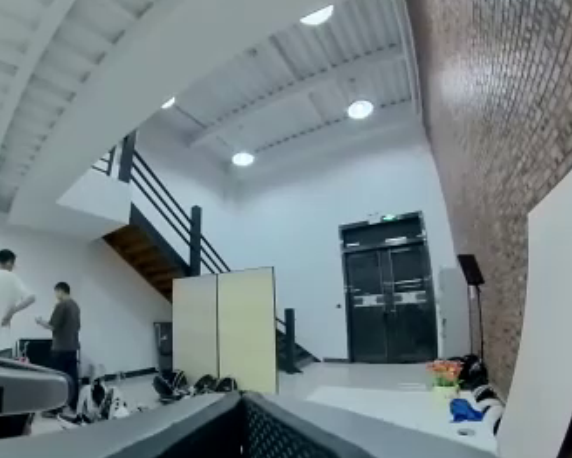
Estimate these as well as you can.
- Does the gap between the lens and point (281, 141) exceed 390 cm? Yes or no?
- yes
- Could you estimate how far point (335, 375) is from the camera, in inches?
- Approximately 179.2 in.
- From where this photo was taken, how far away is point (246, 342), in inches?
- The depth is 125.1 in.
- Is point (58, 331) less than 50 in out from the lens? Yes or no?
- no
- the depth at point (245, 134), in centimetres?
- Close to 713.3 cm.
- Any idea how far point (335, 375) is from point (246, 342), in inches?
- About 94.7 in.
